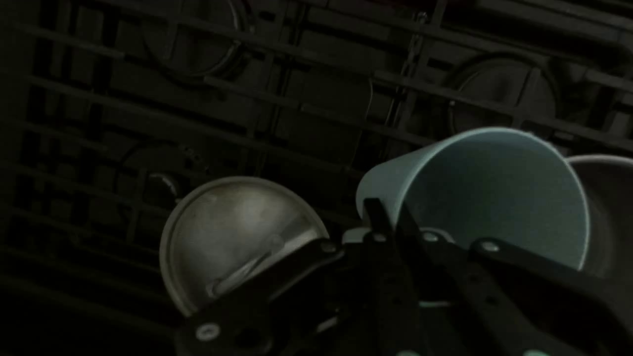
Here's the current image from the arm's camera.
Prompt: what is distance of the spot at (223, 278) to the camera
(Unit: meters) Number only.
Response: 0.400

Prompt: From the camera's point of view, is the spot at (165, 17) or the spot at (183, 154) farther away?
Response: spot at (183, 154)

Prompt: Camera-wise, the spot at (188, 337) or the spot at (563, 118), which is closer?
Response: spot at (188, 337)

